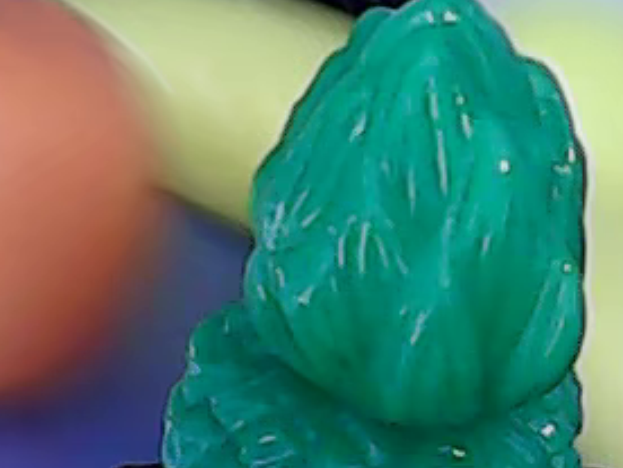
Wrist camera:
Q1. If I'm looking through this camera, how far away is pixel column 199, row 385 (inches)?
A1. 4.7 in

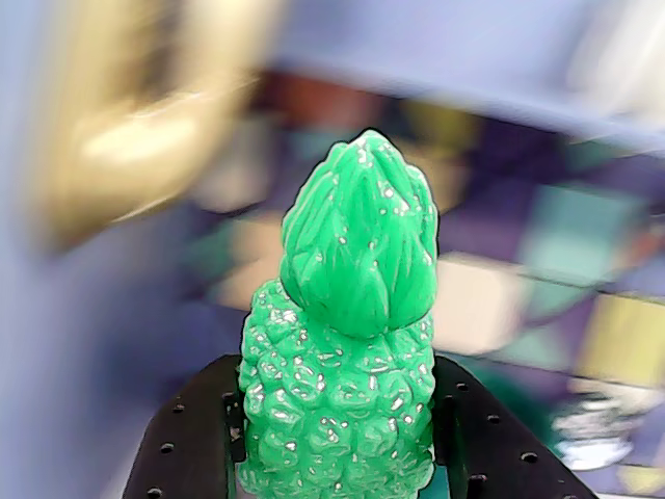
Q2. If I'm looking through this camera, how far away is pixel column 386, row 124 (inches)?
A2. 12.7 in

